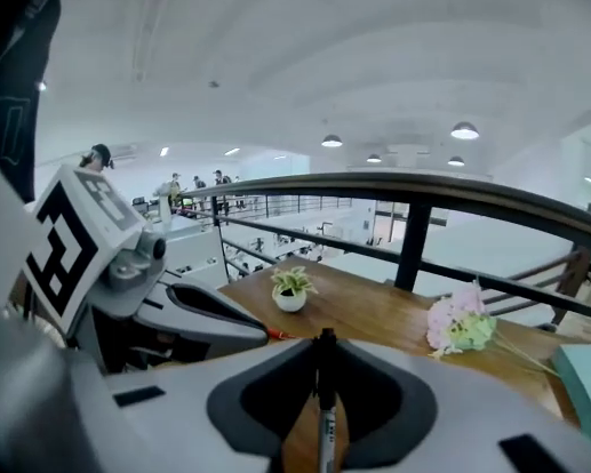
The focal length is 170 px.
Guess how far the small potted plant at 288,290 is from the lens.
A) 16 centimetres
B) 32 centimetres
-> B) 32 centimetres
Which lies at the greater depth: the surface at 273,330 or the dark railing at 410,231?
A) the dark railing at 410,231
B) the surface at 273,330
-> A) the dark railing at 410,231
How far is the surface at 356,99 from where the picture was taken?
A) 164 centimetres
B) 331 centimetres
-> B) 331 centimetres
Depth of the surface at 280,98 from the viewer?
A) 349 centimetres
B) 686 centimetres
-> A) 349 centimetres
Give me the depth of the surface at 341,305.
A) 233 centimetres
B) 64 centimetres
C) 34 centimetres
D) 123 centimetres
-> C) 34 centimetres
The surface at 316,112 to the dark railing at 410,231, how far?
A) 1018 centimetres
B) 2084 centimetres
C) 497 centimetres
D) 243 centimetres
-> C) 497 centimetres
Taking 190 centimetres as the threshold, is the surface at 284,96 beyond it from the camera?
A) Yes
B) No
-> A) Yes
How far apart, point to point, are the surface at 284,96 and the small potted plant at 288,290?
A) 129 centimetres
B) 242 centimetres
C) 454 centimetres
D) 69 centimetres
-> C) 454 centimetres
